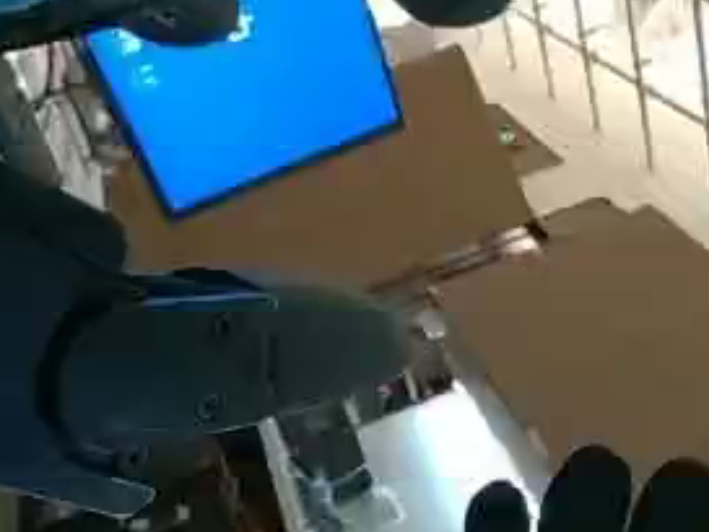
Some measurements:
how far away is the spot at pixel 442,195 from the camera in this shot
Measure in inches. I'd say 153.1 inches.
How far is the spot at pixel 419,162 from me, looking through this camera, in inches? Looks like 150.6 inches.
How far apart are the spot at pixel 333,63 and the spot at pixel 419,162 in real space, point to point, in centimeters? Estimated: 263.4 centimeters.
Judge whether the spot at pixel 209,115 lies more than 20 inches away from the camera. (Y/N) Y.
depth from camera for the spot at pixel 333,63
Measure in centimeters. The camera is 121.0 centimeters from the spot at pixel 333,63.
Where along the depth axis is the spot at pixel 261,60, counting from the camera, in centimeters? Around 117.2 centimeters.
